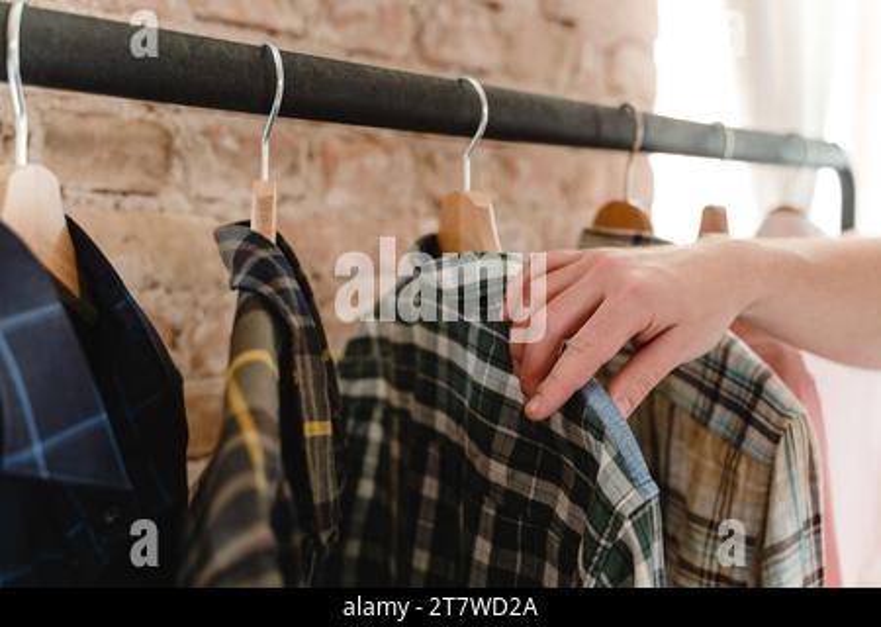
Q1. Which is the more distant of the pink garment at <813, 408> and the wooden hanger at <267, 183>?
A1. The pink garment

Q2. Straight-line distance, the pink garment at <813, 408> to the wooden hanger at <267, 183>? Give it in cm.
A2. 42.0 centimeters

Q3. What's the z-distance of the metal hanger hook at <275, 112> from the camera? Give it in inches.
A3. 26.6 inches

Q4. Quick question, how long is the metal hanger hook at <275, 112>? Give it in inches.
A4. 2.8 inches

